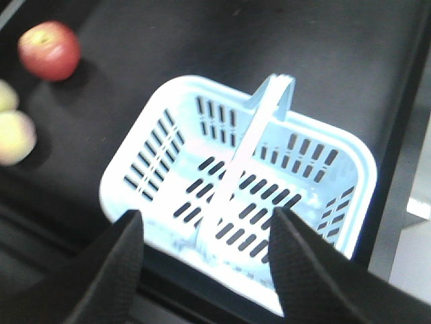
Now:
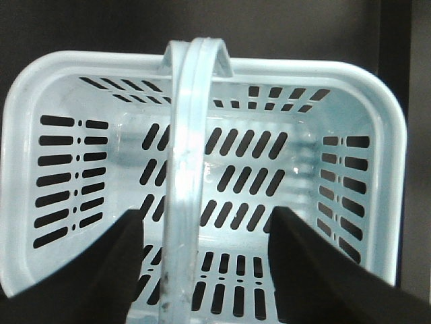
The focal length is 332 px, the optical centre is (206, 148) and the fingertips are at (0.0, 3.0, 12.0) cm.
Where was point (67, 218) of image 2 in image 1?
[141, 179]
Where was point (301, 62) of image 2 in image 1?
[328, 126]
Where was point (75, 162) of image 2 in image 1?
[161, 149]
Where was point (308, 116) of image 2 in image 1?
[319, 187]
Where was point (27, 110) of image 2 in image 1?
[163, 100]
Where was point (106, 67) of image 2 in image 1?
[216, 94]
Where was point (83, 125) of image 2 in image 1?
[176, 130]
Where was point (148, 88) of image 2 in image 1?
[228, 121]
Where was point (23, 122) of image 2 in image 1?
[157, 105]
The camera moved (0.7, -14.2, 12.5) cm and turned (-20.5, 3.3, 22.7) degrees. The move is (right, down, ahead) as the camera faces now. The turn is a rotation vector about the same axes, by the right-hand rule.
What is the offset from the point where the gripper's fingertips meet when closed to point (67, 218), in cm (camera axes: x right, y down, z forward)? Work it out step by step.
In image 1: (141, 179)
Lens distortion: small
With the camera's turn undone = (141, 179) rotated by (20.5, -3.3, -22.7) degrees = (114, 89)
Parallax in y = 89 - 218 = -129 px
Pixels from centre = 89 - 148 = -59 px
Depth = (focal length * move down - pixels from centre * move ahead) / parallax = (332 * (-14.2) - (-59) * 12.5) / (-129) = (-4714.4 - (-737.5)) / (-129) = -3976.9 / (-129) = 30.8 cm
Right of the camera = (x - centre x) * depth / focal length = (67 - 206) * 30.8 / 332 = -12.9 cm
Down from the camera = (y - centre y) * depth / focal length = (218 - 148) * 30.8 / 332 = 6.5 cm
Offset = (right, down, depth) - fingertips = (-12.9, 6.5, 30.8) - (0.0, 3.0, 12.0) = (-12.9, 3.5, 18.8) cm
Is that point where the fingertips would close? no
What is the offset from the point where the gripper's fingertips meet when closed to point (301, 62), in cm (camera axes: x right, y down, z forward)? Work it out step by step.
In image 1: (328, 126)
Lens distortion: small
With the camera's turn undone = (328, 126) rotated by (20.5, -3.3, -22.7) degrees = (276, -46)
Parallax in y = -46 - 62 = -108 px
Pixels from centre = -46 - 148 = -194 px
Depth = (focal length * move down - pixels from centre * move ahead) / parallax = (332 * (-14.2) - (-194) * 12.5) / (-108) = (-4714.4 - (-2425)) / (-108) = -2289.4 / (-108) = 21.2 cm
Right of the camera = (x - centre x) * depth / focal length = (301 - 206) * 21.2 / 332 = 6.1 cm
Down from the camera = (y - centre y) * depth / focal length = (62 - 148) * 21.2 / 332 = -5.5 cm
Offset = (right, down, depth) - fingertips = (6.1, -5.5, 21.2) - (0.0, 3.0, 12.0) = (6.1, -8.5, 9.2) cm
Is that point where the fingertips would close? no
